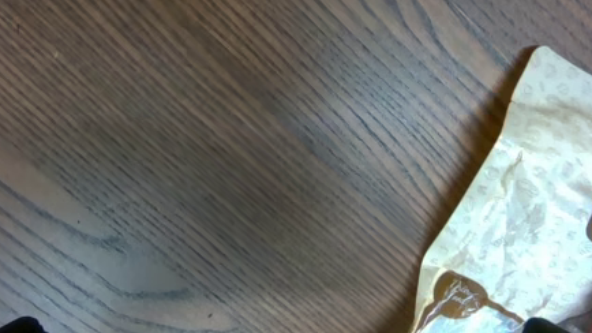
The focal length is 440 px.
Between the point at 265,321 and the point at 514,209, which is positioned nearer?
the point at 514,209

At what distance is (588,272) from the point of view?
0.580ft

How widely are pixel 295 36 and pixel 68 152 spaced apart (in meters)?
0.10

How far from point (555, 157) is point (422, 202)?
0.05 meters

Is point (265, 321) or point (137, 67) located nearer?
point (137, 67)

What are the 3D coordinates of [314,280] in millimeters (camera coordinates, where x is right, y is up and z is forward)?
(8, -52, 199)

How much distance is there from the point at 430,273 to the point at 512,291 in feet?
0.11

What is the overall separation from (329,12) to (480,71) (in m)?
0.07

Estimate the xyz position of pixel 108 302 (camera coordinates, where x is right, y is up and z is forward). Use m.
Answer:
(-0.086, -0.062, 0.195)

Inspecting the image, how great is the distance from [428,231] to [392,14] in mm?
93

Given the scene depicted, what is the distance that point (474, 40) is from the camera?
0.604ft

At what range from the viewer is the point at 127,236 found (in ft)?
0.62

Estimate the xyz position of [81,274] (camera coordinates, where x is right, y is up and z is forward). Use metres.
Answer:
(-0.096, -0.049, 0.191)

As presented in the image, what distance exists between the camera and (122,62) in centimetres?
17.6

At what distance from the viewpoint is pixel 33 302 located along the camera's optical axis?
192mm

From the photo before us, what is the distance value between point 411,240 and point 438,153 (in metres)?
0.04

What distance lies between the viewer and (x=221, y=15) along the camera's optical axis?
6.91 inches

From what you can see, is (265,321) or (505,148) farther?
(265,321)

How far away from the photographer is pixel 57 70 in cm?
17.4

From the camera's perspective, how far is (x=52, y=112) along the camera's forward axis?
177 mm

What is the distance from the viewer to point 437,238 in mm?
198
